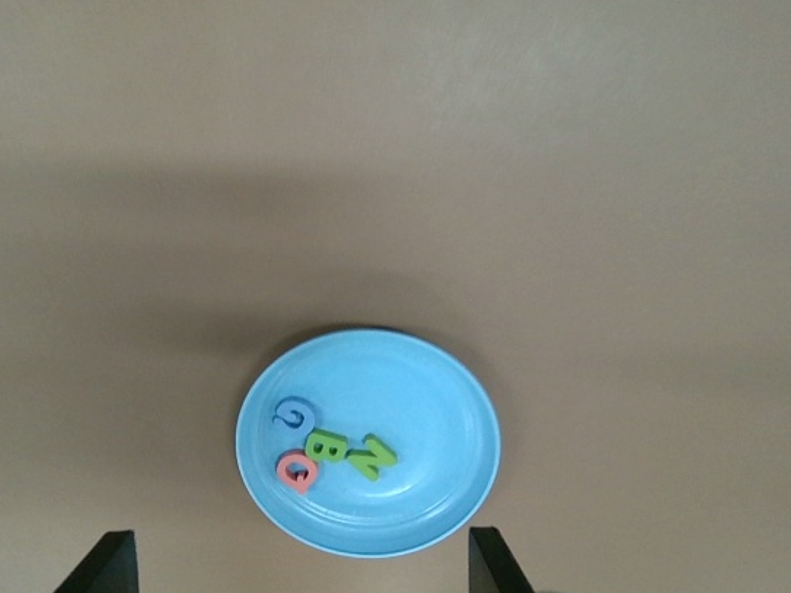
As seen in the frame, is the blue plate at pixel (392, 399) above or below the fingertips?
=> above
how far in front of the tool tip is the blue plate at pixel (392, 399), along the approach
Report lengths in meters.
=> around 0.262m
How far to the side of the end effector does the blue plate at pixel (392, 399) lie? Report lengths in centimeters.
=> 5.3cm to the right
